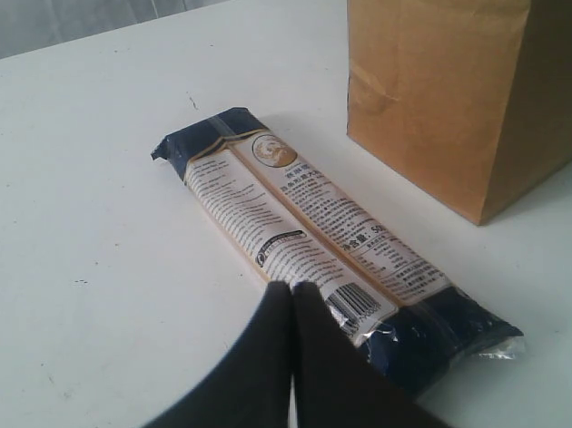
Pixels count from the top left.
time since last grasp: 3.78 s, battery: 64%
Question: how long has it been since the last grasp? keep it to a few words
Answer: 3.78 s

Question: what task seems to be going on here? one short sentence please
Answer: the gripper seems to be reaching for a long packet on a white surface.

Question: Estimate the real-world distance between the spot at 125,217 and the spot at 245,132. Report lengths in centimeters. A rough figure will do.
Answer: 12

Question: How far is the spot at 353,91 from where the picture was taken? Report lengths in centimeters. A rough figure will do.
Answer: 35

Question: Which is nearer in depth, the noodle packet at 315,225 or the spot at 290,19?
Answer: noodle packet at 315,225

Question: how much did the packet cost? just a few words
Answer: can't tell from the photo

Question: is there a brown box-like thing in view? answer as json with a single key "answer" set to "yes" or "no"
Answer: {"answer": "yes"}

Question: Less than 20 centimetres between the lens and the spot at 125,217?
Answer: no

